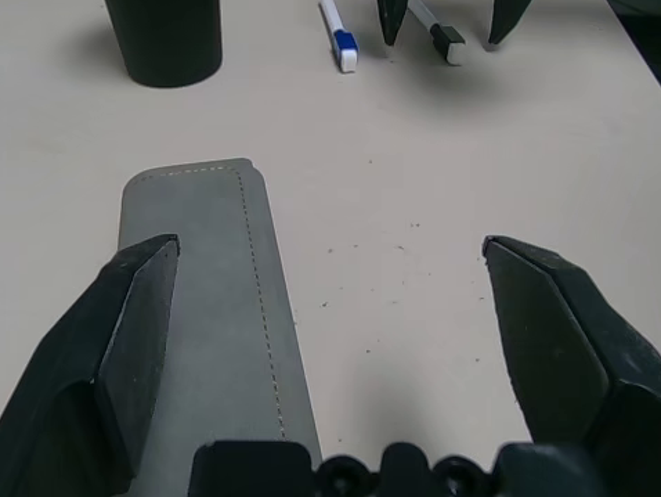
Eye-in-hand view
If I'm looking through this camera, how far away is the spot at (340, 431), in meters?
Depth: 0.170 m.

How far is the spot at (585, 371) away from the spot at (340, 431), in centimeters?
They're about 9.8 cm apart.

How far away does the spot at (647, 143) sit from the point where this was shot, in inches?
It's roughly 11.0 in from the lens.

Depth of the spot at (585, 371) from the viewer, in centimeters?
Looks like 8.6 cm.

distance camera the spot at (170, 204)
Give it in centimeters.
It's 20.3 cm away.

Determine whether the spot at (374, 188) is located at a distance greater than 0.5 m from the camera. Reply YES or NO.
NO

